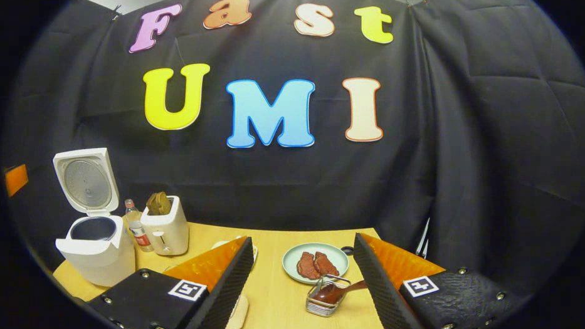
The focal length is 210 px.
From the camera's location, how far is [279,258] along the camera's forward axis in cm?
57.5

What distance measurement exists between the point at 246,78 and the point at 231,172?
1.382 feet

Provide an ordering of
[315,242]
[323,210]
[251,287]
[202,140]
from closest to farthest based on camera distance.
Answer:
[251,287] < [315,242] < [202,140] < [323,210]

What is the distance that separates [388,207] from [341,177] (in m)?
0.294

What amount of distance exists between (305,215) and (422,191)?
52.9 cm

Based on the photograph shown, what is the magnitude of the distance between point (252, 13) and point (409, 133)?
3.058 feet

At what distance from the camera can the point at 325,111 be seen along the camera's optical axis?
758 millimetres

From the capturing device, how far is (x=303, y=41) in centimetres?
69.3

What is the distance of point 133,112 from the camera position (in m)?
0.660

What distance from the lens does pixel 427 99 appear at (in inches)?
28.19

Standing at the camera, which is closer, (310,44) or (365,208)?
(310,44)

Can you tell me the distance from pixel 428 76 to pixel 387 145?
1.448ft

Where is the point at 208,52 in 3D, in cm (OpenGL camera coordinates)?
(-35.4, 51.5, -65.9)

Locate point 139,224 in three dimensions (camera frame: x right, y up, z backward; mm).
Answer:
(-475, -218, -466)

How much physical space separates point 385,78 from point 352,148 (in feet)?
1.276

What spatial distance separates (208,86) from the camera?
69.3 centimetres

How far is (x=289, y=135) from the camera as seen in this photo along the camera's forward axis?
2.511 feet

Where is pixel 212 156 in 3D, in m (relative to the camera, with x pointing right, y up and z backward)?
(-0.313, 0.033, -0.754)

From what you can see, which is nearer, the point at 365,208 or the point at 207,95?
the point at 207,95

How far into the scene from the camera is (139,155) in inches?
27.96

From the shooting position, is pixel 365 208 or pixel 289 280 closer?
pixel 289 280

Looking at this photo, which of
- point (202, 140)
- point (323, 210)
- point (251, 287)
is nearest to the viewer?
point (251, 287)

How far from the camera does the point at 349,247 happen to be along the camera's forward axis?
0.618 m
